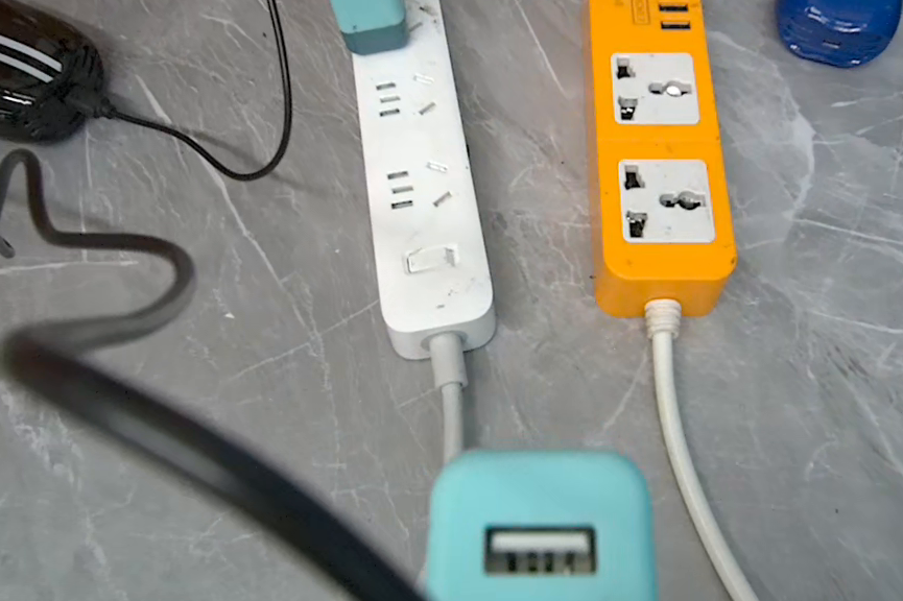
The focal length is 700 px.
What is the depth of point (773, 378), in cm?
26.8
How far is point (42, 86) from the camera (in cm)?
28.1
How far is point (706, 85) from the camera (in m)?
0.285
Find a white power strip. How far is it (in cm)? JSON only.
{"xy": [433, 280], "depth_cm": 25.3}
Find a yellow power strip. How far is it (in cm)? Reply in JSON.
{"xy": [657, 140], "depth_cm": 27.4}
